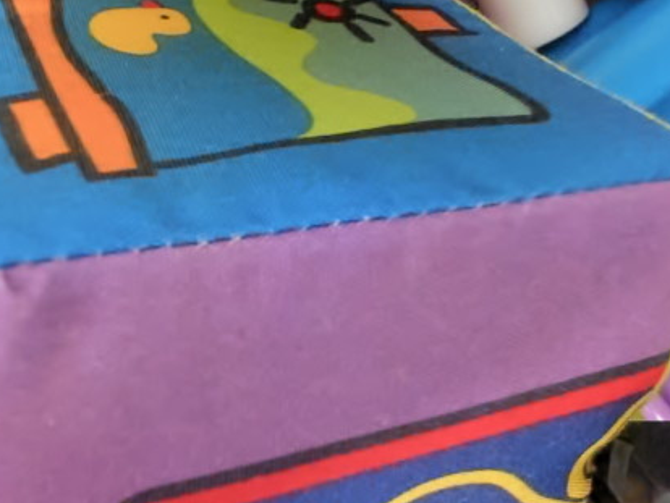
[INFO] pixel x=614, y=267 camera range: 0.070 metres
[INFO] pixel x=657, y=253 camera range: 0.073 metres
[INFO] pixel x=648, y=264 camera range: 0.073 metres
